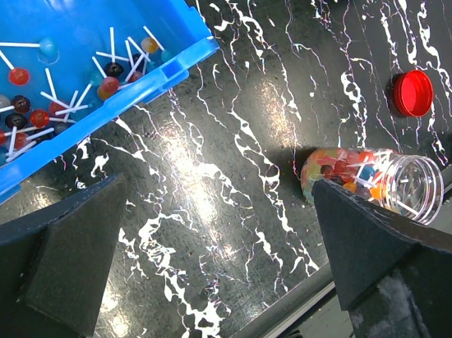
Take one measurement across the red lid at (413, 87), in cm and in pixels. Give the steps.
Physical span ≈ 6.3 cm
Endpoints: (413, 70), (413, 116)
Span in the image = 116 − 70 = 46 px
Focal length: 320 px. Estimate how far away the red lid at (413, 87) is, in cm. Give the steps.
Depth = focal length × physical span ÷ span in the image = 320 × 6.3 ÷ 46 = 43.8 cm
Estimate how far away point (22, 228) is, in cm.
8.3
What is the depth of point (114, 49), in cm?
29.1
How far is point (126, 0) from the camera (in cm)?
29.6
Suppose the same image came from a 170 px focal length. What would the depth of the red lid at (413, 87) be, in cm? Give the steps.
Depth = focal length × physical span ÷ span in the image = 170 × 6.3 ÷ 46 = 23.3 cm
